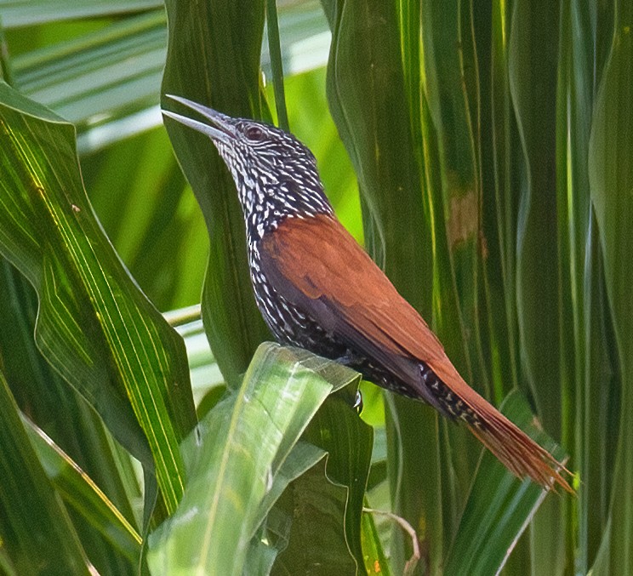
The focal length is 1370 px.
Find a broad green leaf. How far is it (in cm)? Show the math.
Location: (242, 461)
Edge pixels: (172, 572), (306, 352)
Size in pixels = sqrt((306 - 172)**2 + (572 - 352)**2) = 258 px
Actual size ~ 9.3 cm
Distance = focal length * actual size / size in pixels = 1370 * 9.3 / 258 = 49.4 cm
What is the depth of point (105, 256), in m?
0.625
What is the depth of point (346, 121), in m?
0.696
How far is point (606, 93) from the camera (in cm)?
65.4
